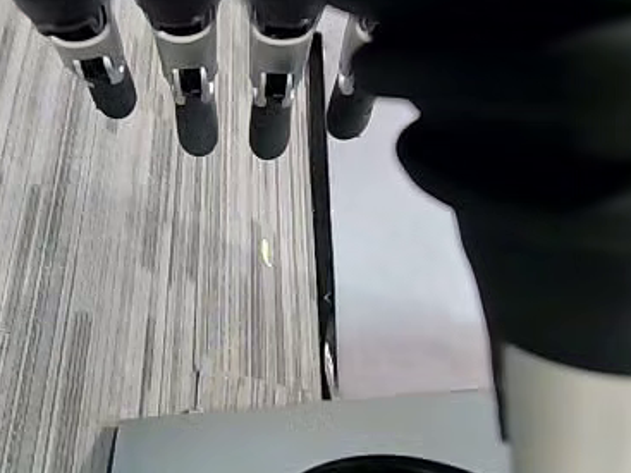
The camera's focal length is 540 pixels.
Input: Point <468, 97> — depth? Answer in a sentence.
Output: The z-distance from the camera to point <468, 97> is 5.9 centimeters.
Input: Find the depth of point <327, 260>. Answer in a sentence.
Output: Seen from the camera, point <327, 260> lies at a depth of 116.3 centimeters.
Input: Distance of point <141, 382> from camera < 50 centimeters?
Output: No.
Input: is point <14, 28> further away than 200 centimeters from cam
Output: No.
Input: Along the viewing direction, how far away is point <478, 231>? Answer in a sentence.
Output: Point <478, 231> is at a depth of 6.7 centimeters.
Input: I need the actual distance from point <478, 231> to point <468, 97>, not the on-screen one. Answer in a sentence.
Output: Measured point to point, point <478, 231> and point <468, 97> are 1.7 centimeters apart.
